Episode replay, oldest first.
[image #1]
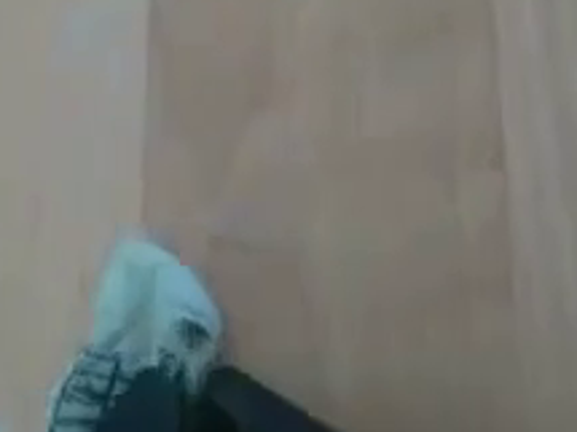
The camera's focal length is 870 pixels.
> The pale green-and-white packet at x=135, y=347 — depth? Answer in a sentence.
The range from the camera to the pale green-and-white packet at x=135, y=347 is 115 mm.
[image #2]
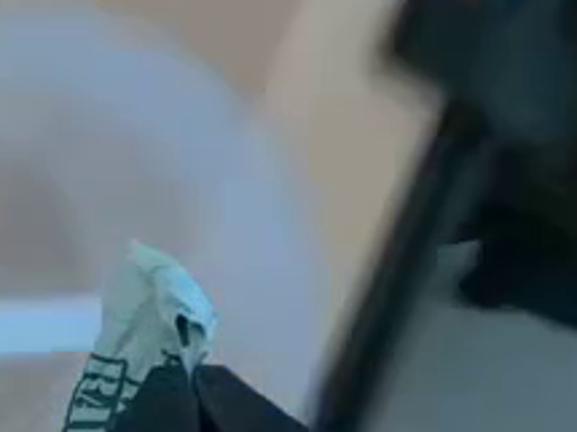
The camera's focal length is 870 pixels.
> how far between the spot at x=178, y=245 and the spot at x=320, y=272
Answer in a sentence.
Measured in 3D, the distance from the spot at x=178, y=245 to the spot at x=320, y=272 is 38 mm.
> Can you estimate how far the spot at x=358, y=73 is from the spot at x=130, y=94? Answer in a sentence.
The spot at x=358, y=73 lies at a distance from the spot at x=130, y=94 of about 56 mm.
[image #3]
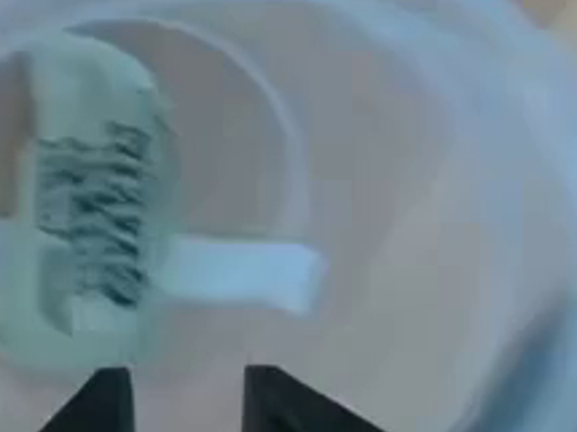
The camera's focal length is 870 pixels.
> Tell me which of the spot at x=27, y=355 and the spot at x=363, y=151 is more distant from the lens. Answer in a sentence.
Seen from the camera, of the spot at x=27, y=355 and the spot at x=363, y=151 the further one is the spot at x=363, y=151.
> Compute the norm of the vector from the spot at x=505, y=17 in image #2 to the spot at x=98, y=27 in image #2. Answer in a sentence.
The spot at x=505, y=17 in image #2 and the spot at x=98, y=27 in image #2 sit about 98 mm from each other.
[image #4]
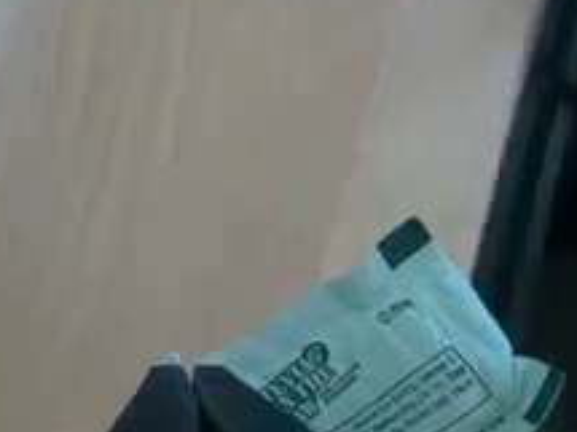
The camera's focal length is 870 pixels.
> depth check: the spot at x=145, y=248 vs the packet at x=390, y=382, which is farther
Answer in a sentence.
Seen from the camera, of the spot at x=145, y=248 and the packet at x=390, y=382 the further one is the spot at x=145, y=248.
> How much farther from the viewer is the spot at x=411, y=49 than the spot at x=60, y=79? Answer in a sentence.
The camera's distance to the spot at x=411, y=49 is greater than its distance to the spot at x=60, y=79 by 50 mm.
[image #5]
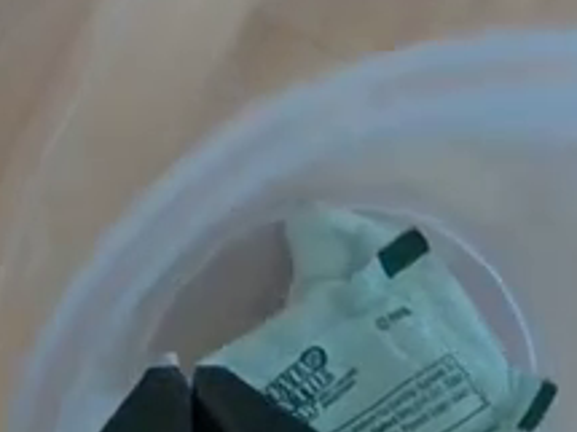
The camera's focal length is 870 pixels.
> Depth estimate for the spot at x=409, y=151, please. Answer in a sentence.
The spot at x=409, y=151 has a depth from the camera of 143 mm.
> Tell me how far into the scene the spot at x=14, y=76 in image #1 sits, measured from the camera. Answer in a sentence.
The spot at x=14, y=76 in image #1 is at a depth of 133 mm.
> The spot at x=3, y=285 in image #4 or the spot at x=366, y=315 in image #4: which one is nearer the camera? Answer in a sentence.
Looking at the spot at x=3, y=285 in image #4 and the spot at x=366, y=315 in image #4, the camera sits closer to the spot at x=366, y=315 in image #4.
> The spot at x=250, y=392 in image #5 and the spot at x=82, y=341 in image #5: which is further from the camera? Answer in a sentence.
In terms of distance to the camera, between the spot at x=250, y=392 in image #5 and the spot at x=82, y=341 in image #5 the larger belongs to the spot at x=82, y=341 in image #5.
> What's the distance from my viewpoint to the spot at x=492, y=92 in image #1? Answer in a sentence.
The z-distance from the camera to the spot at x=492, y=92 in image #1 is 121 mm.
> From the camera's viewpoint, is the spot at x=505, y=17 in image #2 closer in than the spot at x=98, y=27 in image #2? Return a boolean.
false
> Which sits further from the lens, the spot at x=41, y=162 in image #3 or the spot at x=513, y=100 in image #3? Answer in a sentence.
From the camera's viewpoint, the farther of the spot at x=513, y=100 in image #3 and the spot at x=41, y=162 in image #3 is the spot at x=513, y=100 in image #3.
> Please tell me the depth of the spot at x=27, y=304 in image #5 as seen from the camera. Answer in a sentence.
The spot at x=27, y=304 in image #5 is at a depth of 130 mm.
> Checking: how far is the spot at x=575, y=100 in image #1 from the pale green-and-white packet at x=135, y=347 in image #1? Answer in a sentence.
Going straight from the spot at x=575, y=100 in image #1 to the pale green-and-white packet at x=135, y=347 in image #1 covers 64 mm.
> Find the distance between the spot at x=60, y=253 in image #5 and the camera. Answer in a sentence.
In camera coordinates, the spot at x=60, y=253 in image #5 has a depth of 131 mm.
